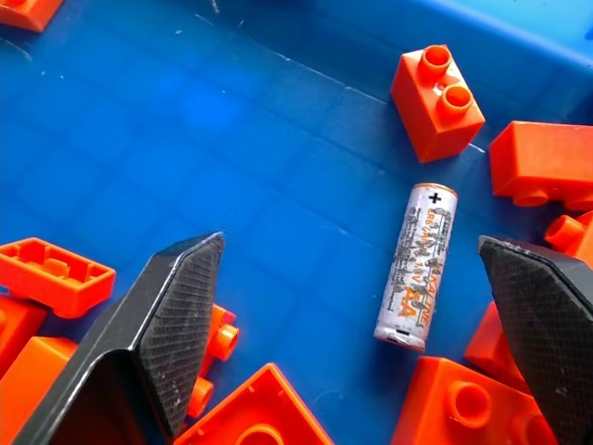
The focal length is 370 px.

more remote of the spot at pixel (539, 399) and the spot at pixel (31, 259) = the spot at pixel (31, 259)
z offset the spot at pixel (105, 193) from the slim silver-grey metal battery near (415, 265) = 2.8 cm
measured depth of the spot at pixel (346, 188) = 14.0 cm
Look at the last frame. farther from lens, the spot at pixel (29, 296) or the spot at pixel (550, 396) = the spot at pixel (29, 296)
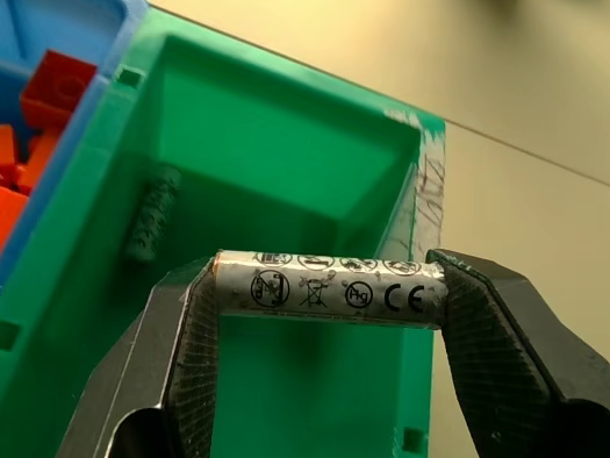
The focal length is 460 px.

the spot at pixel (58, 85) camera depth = 17.7 cm
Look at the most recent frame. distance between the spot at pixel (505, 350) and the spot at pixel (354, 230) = 14.6 cm
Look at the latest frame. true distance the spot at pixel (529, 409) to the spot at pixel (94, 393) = 5.9 cm
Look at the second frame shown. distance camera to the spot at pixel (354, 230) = 21.4 cm
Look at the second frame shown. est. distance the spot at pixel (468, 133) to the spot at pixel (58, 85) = 23.4 cm
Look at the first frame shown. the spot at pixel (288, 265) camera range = 13.1 cm
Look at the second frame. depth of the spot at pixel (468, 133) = 29.7 cm
